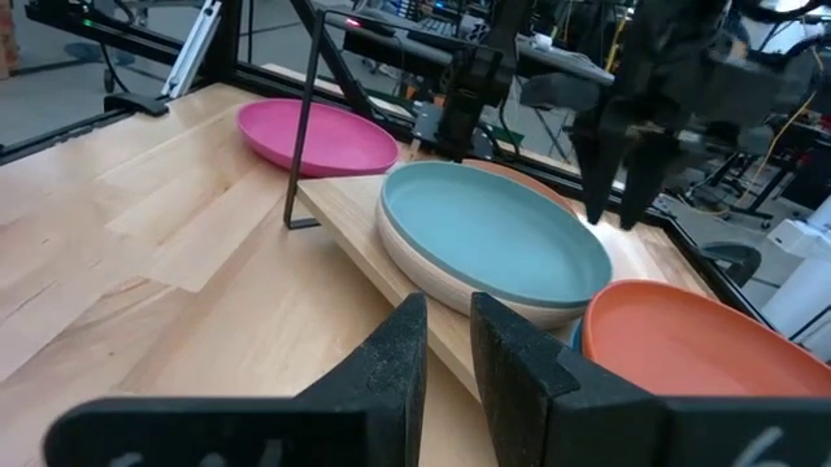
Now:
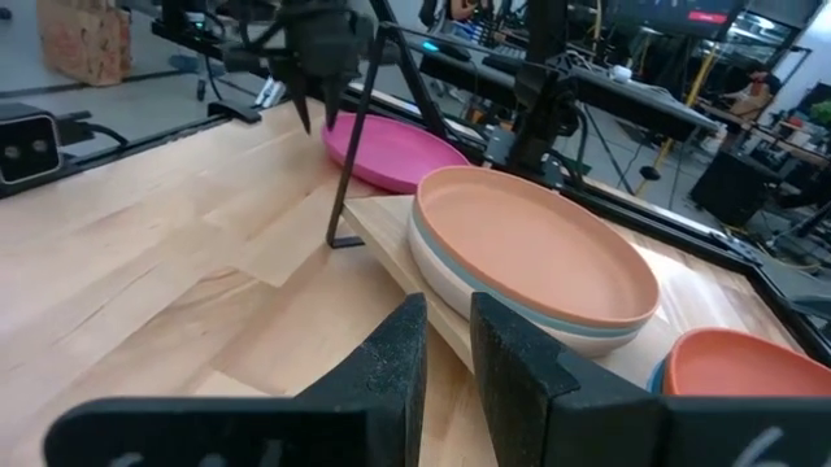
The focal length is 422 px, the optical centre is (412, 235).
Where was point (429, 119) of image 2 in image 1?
[352, 100]
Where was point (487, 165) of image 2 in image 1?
[417, 143]
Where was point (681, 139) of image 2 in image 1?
[603, 103]
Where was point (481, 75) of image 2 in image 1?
[407, 50]
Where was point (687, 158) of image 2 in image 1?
hidden
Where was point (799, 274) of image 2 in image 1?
[713, 220]
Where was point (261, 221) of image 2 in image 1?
[174, 223]
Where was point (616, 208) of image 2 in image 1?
[545, 175]
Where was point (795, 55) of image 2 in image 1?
hidden
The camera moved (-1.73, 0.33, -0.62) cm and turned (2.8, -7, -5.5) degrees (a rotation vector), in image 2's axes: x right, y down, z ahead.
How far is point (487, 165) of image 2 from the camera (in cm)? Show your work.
Match in image 1: (417, 143)
Lens distortion: small
With the camera's turn undone = (417, 143) rotated by (-2.8, 7, 5.5) degrees = (476, 167)
Shift in x = 476 - 487 = -11 px
Pixels from centre = 476 - 412 = 64 px
Depth = (focal length * move right - pixels from centre * move ahead) / shift = (422 * (-1.73) - 64 * (-0.62)) / (-11) = (-730.06 - (-39.68)) / (-11) = -690.38 / (-11) = 62.8 cm
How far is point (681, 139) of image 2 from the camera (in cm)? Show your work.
Match in image 1: (603, 103)
Lens distortion: small
With the camera's turn undone = (603, 103) rotated by (-2.8, 7, 5.5) degrees = (678, 140)
Shift in x = 678 - 681 = -3 px, too small to triangulate
Depth by eye ≈ 102.2 cm
